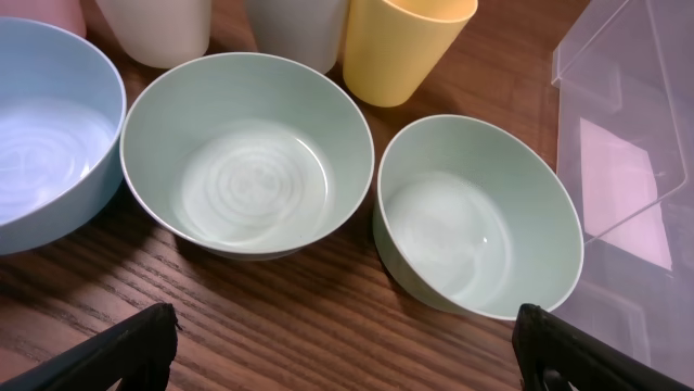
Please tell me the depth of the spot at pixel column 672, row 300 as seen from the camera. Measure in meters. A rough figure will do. About 0.15 m.
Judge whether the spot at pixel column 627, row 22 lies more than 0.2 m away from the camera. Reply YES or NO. YES.
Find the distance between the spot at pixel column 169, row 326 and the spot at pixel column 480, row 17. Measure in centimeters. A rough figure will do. About 40 cm.
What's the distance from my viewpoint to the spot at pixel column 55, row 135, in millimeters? About 199 mm.
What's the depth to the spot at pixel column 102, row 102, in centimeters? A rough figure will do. About 20 cm.
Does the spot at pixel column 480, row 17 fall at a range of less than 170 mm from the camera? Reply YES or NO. NO.
